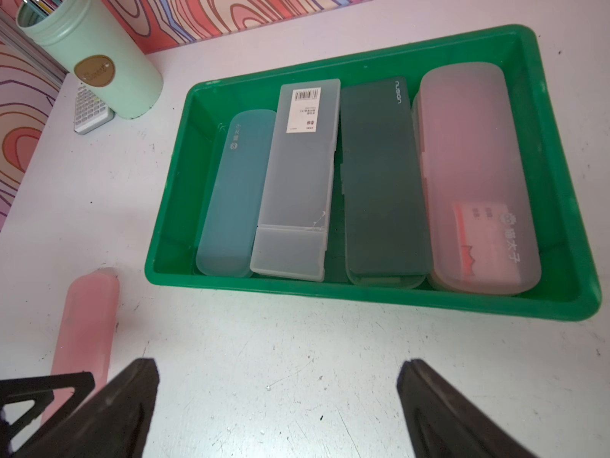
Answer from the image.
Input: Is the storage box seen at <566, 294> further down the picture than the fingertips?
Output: No.
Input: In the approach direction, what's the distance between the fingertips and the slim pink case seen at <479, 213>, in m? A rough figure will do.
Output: 0.14 m.
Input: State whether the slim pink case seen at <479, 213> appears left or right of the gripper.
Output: Right.
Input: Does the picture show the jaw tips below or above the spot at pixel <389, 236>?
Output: Below.
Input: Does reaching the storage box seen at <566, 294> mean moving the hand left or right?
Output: Right.
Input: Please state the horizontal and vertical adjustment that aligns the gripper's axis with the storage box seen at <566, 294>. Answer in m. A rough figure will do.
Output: 0.20 m to the right, then 0.03 m down.
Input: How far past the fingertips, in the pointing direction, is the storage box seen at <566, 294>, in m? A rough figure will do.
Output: 0.08 m.
